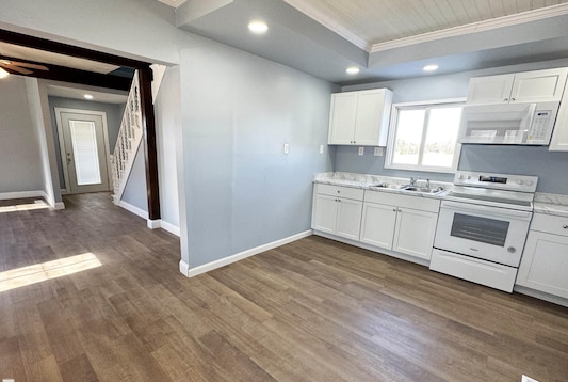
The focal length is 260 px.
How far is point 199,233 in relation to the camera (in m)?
2.85

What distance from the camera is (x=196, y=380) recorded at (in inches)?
61.6

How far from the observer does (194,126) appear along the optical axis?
8.62ft

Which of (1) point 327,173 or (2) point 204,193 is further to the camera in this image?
(1) point 327,173

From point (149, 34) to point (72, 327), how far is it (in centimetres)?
250

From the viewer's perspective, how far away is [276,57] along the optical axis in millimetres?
3145

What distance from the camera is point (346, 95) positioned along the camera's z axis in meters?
4.13

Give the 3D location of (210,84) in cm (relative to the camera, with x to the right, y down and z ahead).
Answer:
(-77, -109, 270)

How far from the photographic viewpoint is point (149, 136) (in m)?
4.22

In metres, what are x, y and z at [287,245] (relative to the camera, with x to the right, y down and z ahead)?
(0.03, 0.84, 3.88)

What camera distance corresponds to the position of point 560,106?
8.83ft

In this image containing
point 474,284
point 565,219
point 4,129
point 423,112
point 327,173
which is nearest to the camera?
point 565,219

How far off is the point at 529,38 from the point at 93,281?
15.7 ft

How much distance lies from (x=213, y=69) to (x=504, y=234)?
3500 millimetres

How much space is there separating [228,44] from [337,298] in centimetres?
286

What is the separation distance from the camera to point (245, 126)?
122 inches

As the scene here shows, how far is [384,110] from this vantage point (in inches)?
150

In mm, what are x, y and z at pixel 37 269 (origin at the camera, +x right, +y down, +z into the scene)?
(-2812, 896, 2768)

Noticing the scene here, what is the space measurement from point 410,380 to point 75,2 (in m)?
3.45

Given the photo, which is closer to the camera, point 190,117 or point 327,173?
point 190,117

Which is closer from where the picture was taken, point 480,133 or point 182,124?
point 182,124

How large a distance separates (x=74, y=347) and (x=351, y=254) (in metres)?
3.15

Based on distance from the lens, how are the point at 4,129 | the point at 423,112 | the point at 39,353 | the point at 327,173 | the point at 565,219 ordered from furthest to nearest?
1. the point at 4,129
2. the point at 327,173
3. the point at 423,112
4. the point at 565,219
5. the point at 39,353
